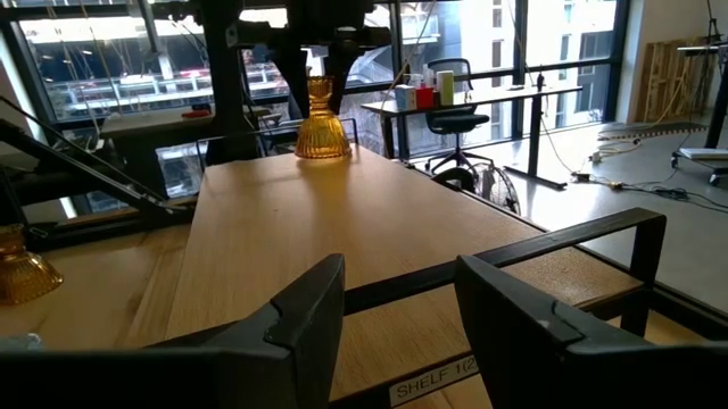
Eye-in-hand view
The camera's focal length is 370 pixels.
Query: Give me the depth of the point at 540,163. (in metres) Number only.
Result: 3.58
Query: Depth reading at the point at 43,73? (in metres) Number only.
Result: 2.88
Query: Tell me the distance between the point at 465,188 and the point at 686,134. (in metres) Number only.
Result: 4.70
